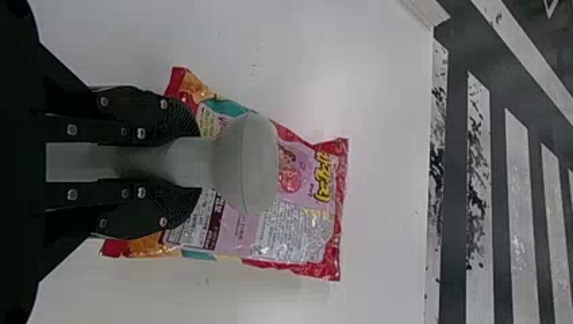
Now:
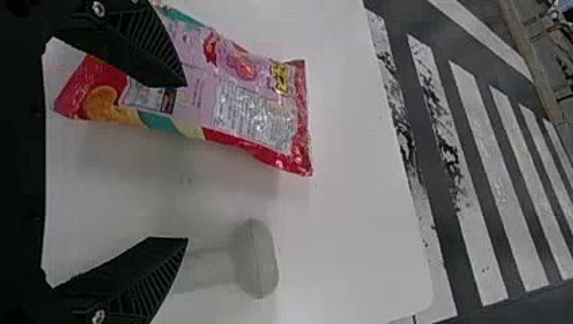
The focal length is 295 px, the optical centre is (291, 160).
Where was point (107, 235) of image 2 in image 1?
out of view
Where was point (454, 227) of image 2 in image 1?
[460, 282]
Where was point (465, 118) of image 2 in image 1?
[504, 173]
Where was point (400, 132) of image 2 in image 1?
[432, 175]
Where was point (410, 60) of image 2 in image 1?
[464, 101]
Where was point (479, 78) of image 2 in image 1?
[532, 133]
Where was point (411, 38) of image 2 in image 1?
[471, 77]
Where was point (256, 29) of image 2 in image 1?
[314, 109]
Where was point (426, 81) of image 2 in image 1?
[474, 126]
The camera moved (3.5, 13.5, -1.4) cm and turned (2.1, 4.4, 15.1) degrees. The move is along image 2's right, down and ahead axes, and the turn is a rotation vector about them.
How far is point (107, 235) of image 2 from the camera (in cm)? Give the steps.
Same point in image 1: out of view, so can't triangulate
Depth ~ 24.0 cm
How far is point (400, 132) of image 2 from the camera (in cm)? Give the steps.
Same point in image 1: (432, 175)
Lens distortion: small
Without the rotation = (432, 175) rotated by (-2.1, -4.4, -15.1) degrees = (406, 152)
Shift in y = 152 - 132 = 20 px
Pixels from centre = 152 - 160 = -8 px
Depth = (focal length * move down - pixels from centre * move ahead) / shift = (295 * 13.5 - (-8) * (-1.4)) / 20 = (3982.5 - 11.2) / 20 = 3971.3 / 20 = 198.6 cm
